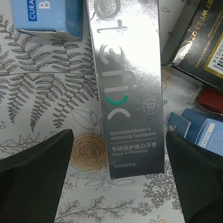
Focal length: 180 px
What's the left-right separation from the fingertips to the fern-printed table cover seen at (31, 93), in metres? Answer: 0.074 m left
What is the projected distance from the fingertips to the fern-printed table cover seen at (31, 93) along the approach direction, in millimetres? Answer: 30 mm
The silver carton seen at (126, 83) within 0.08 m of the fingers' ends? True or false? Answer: true
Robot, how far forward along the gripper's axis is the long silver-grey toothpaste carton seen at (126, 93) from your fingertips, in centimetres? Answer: 0.7 cm
